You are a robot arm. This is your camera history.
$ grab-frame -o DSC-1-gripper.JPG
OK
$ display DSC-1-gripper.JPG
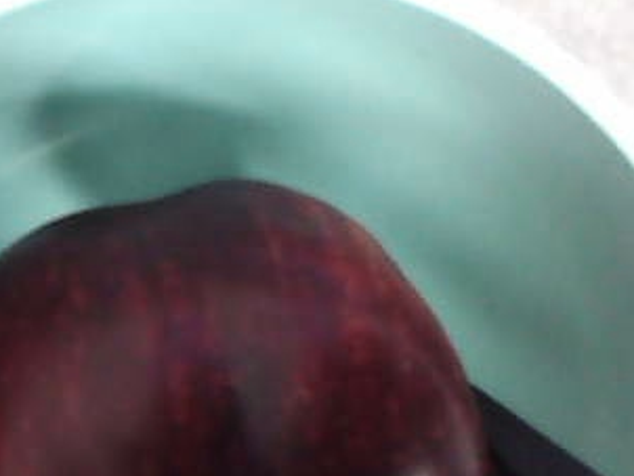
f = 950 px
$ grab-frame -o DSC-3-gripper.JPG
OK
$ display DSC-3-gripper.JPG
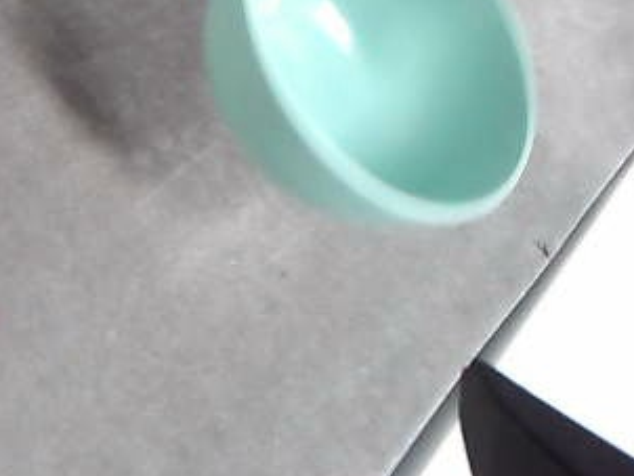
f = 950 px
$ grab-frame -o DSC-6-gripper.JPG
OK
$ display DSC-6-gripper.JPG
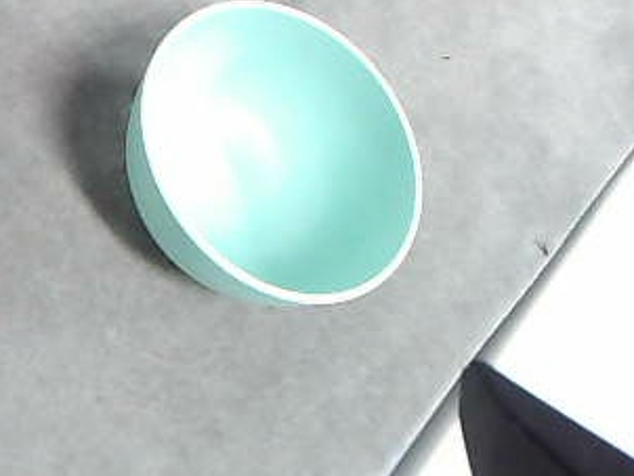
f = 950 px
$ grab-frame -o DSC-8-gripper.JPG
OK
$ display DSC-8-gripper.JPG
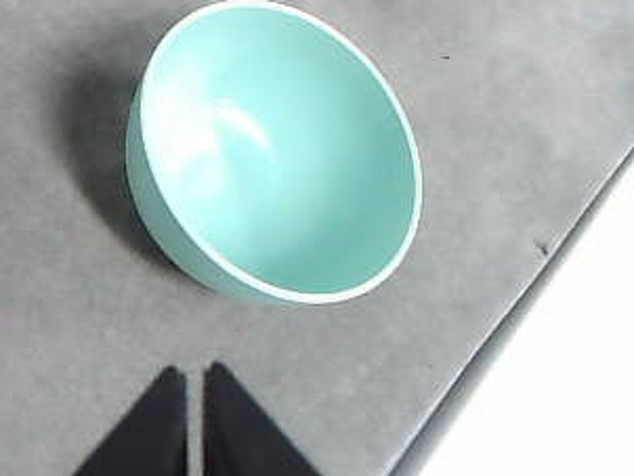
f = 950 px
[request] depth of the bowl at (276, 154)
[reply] The depth is 40.7 cm.
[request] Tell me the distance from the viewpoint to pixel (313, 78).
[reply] I'd estimate 39.2 cm.
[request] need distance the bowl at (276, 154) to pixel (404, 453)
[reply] Looks like 13.5 cm.
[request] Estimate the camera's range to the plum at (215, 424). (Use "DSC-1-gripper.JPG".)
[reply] 8.2 cm from the camera.
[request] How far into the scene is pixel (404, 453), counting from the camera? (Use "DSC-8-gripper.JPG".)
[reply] Looks like 40.8 cm.
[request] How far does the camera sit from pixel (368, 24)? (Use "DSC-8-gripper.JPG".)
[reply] 47.9 cm from the camera.
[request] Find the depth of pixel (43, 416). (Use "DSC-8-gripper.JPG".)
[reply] Somewhere near 32.4 cm.
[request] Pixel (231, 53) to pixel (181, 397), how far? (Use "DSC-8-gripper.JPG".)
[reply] Best guess: 29.2 cm.
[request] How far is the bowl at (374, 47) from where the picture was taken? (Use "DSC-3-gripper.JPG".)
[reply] 37.8 cm, roughly.
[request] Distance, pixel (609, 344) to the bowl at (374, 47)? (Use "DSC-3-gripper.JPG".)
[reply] Approximately 21.1 cm.
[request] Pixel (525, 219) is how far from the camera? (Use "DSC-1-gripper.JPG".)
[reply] Maybe 13.1 cm.
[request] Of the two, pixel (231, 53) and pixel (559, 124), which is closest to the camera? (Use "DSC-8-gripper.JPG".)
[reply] It's pixel (231, 53).
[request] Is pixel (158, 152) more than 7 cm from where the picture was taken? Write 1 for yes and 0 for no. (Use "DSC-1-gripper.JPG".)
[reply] 1
